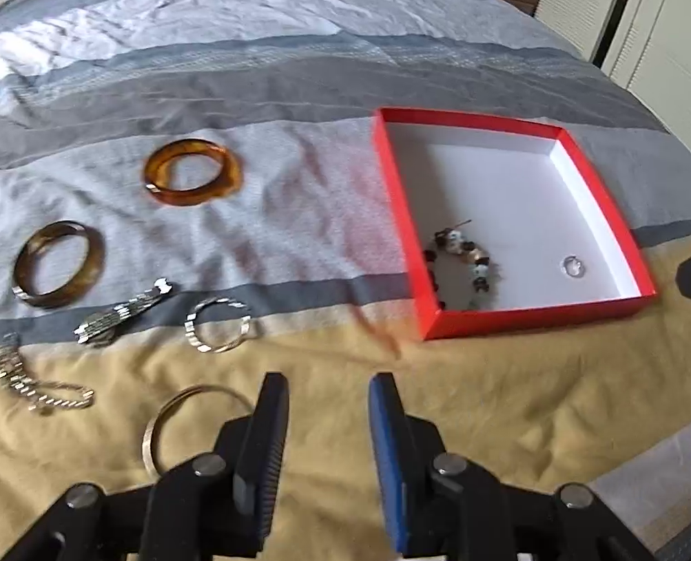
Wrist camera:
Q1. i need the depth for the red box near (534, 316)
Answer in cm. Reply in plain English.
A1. Seen from the camera, the red box near (534, 316) lies at a depth of 25.6 cm.

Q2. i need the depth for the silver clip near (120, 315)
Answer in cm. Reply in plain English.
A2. Seen from the camera, the silver clip near (120, 315) lies at a depth of 24.9 cm.

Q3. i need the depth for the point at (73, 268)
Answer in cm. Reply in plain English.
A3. Seen from the camera, the point at (73, 268) lies at a depth of 26.3 cm.

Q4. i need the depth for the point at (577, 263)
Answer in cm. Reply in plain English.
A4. Seen from the camera, the point at (577, 263) lies at a depth of 32.6 cm.

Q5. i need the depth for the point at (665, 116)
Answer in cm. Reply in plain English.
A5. Seen from the camera, the point at (665, 116) lies at a depth of 103.7 cm.

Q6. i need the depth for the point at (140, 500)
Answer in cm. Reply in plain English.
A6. Seen from the camera, the point at (140, 500) lies at a depth of 6.8 cm.

